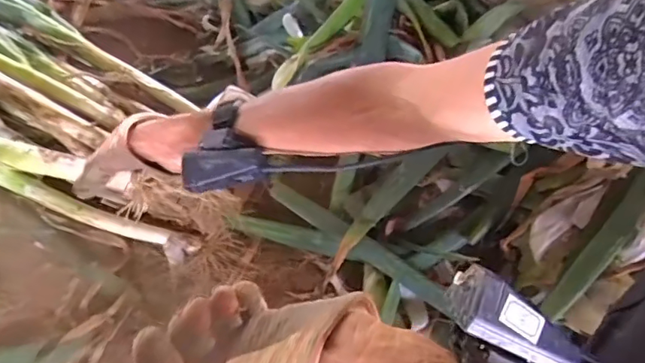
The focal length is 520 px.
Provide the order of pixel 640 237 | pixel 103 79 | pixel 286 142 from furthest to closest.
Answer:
pixel 103 79 → pixel 640 237 → pixel 286 142

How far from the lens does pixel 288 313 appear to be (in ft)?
0.99

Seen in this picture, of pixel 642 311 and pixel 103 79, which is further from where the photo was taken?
pixel 103 79

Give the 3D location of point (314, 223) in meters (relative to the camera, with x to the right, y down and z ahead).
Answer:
(-0.011, 0.061, 0.748)

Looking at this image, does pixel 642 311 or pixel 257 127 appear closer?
pixel 642 311

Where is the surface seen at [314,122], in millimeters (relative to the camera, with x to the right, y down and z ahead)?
(-6, -47, 417)

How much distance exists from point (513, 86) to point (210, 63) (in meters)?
0.69

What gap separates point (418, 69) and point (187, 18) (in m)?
0.69

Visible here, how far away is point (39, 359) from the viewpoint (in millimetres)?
679

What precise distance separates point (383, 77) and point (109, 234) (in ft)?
1.74

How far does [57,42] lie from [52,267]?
36.1 cm

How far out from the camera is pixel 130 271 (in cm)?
73.7

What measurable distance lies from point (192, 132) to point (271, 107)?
96mm

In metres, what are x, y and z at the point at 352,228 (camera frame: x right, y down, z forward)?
(0.044, 0.067, 0.740)

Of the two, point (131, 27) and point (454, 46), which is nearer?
point (454, 46)

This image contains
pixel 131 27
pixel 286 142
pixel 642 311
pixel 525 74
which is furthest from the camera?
pixel 131 27

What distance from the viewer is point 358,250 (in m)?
0.73

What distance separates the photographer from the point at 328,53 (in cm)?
76.2

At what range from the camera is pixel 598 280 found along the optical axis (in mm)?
641

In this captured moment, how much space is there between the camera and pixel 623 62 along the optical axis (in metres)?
0.22

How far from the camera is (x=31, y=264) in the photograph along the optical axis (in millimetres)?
735

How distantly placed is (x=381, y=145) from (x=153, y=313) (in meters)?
0.47

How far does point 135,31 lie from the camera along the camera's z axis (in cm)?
93.2
